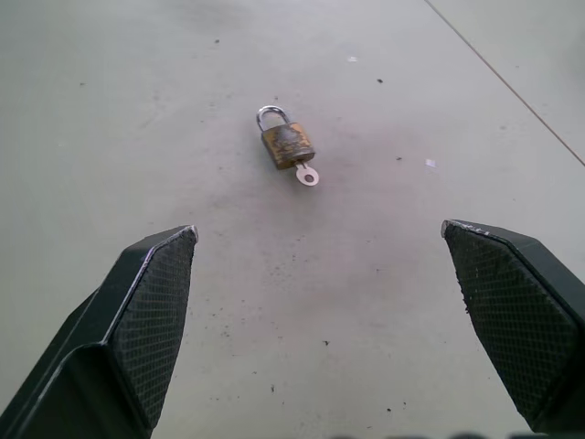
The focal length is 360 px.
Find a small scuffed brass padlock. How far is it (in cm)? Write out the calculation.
Pixel: (287, 144)
Endpoints: (270, 156), (306, 136)
Size in the image = √((306 - 270)² + (156 - 136)²) = 41 px
Actual size ≈ 2.4 cm
Distance from the camera = focal length × actual size / size in the image = 360 × 2.4 / 41 = 21.1 cm
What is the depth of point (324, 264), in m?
0.183
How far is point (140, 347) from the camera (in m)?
0.065
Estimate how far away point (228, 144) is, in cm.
21.5
